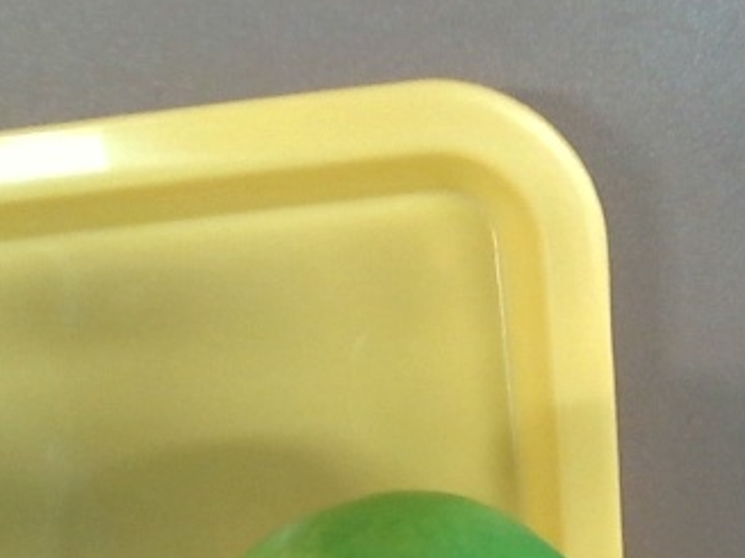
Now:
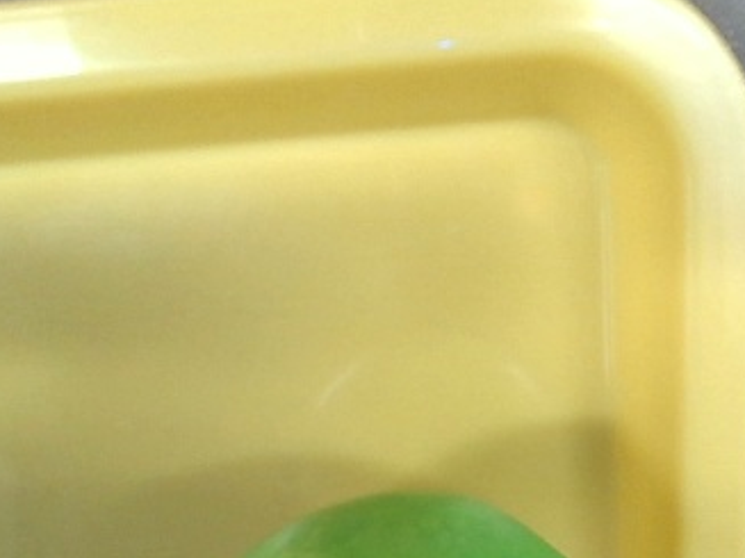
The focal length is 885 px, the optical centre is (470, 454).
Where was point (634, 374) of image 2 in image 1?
[526, 391]
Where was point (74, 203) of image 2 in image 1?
[82, 267]
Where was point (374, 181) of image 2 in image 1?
[317, 243]
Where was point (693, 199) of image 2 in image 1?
[550, 258]
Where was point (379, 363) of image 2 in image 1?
[327, 386]
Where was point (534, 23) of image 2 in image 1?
[421, 132]
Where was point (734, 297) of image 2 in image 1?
[587, 331]
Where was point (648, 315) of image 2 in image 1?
[530, 345]
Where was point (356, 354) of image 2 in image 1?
[309, 379]
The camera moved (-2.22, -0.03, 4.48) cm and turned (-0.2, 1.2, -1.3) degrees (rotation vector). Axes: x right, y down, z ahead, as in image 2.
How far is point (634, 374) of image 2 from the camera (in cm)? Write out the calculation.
Match in image 1: (526, 391)
Lens distortion: small
Corrected for the turn = (526, 391) rotated by (0.2, -1.2, 1.3) degrees = (509, 389)
Disparity in x = 509 - 634 = -125 px
Pixels from centre = 509 - 470 = 39 px
Depth = (focal length · move right - pixels from centre · move ahead) / disparity = (885 · (-2.22) - 39 · 4.48) / (-125) = (-1964.7 - 174.72) / (-125) = -2139.42 / (-125) = 17.1 cm
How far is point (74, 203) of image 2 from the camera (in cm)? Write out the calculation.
Match in image 1: (82, 267)
Lens distortion: small
Corrected for the turn = (82, 267) rotated by (0.2, -1.2, 1.3) degrees = (64, 253)
Disparity in y = 253 - 203 = 50 px
Pixels from centre = 253 - 454 = -201 px
Depth = (focal length · move down - pixels from centre · move ahead) / disparity = (885 · (-0.03) - (-201) · 4.48) / 50 = (-26.55 - (-900.48)) / 50 = 873.93 / 50 = 17.5 cm
